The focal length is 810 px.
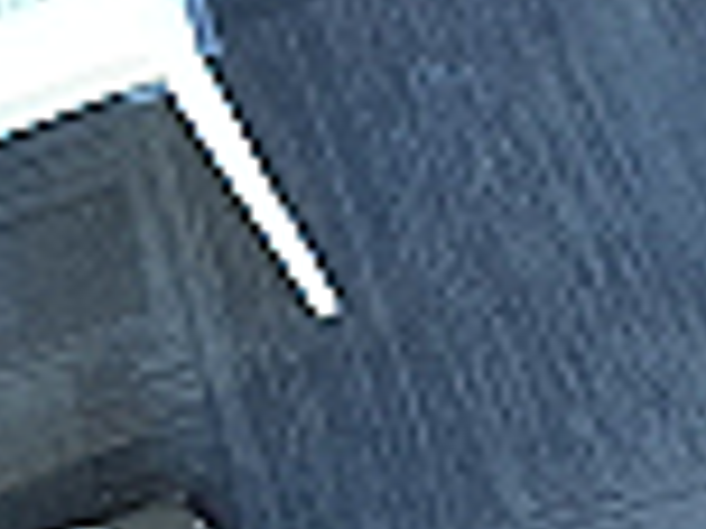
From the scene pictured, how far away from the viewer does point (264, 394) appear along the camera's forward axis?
873 millimetres

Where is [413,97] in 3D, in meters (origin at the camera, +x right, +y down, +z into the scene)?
(0.068, -0.194, 0.954)

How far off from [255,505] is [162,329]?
22.2cm

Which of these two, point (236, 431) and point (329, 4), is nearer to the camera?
point (236, 431)

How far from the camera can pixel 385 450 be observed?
0.844 meters

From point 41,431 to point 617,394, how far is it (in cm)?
61.7

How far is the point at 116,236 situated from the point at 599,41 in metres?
0.600

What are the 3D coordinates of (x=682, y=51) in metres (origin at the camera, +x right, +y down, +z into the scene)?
(0.360, -0.236, 0.935)

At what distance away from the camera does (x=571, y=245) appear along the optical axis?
2.903 feet

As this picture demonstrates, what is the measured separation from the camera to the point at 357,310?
0.889 meters

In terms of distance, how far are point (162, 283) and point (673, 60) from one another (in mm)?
622

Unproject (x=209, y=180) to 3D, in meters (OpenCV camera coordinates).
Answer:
(-0.172, -0.099, 0.948)

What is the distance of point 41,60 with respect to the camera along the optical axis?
0.882 metres

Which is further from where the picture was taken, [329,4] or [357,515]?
[329,4]

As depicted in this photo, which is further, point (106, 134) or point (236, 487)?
point (106, 134)

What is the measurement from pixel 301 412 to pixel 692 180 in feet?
1.564

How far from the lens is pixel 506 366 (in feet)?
2.808

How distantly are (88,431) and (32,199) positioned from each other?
0.991 feet

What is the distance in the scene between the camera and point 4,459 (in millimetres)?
882

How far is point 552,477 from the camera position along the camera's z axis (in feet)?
2.691

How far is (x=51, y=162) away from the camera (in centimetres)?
98.6
